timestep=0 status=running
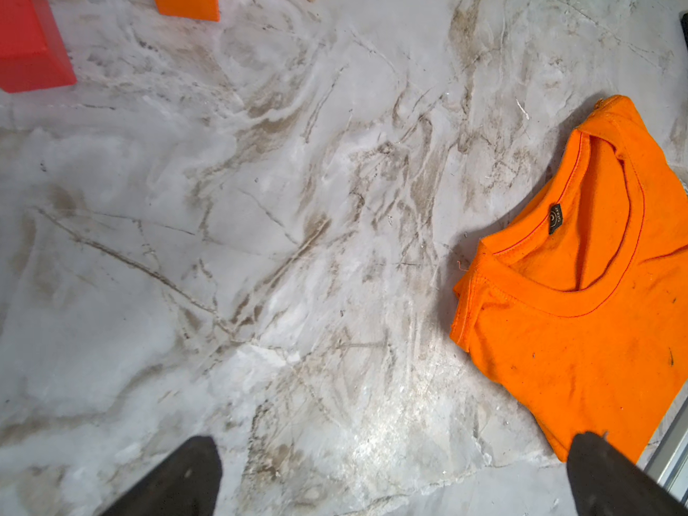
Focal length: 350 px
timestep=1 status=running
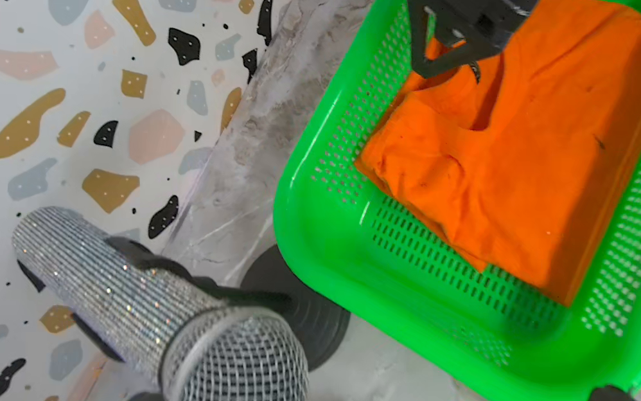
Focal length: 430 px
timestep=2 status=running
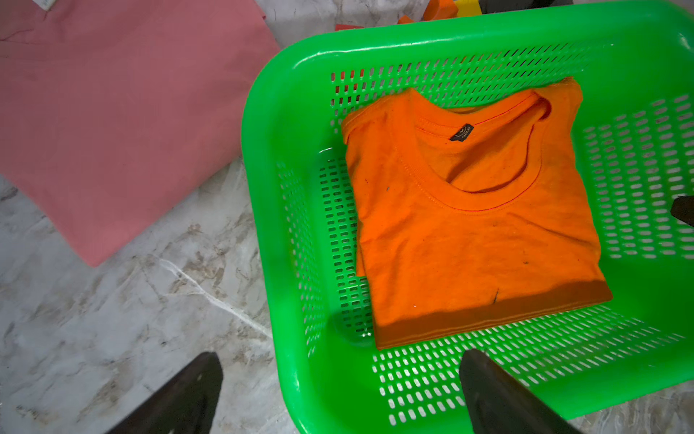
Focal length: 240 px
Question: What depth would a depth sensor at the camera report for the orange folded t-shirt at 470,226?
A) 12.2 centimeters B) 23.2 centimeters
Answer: B)

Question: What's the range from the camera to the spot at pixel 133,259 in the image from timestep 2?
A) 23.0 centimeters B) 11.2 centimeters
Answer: A)

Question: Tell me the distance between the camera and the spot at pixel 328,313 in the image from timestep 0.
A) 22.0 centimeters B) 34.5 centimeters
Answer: A)

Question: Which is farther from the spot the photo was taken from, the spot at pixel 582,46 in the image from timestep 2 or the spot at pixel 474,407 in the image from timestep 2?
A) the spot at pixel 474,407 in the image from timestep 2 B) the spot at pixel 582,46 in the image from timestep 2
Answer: B)

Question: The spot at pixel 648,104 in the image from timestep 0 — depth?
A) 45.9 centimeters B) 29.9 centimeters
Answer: B)

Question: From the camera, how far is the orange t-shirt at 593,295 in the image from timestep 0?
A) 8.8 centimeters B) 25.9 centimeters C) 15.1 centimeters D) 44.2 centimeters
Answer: B)

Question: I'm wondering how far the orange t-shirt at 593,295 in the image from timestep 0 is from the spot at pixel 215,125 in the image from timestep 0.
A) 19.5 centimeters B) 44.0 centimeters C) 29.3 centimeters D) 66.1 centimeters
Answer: C)

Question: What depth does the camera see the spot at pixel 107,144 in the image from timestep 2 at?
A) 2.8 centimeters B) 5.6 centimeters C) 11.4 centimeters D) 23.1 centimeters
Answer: D)

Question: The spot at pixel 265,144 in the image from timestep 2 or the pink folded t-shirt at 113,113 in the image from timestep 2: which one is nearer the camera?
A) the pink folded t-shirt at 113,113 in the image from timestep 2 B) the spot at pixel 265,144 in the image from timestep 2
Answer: B)

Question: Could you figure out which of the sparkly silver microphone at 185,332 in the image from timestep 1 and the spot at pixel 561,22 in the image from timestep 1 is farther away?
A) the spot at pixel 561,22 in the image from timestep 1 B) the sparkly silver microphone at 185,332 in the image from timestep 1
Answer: A)

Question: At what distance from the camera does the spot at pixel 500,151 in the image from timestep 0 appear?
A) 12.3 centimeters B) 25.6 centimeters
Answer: B)

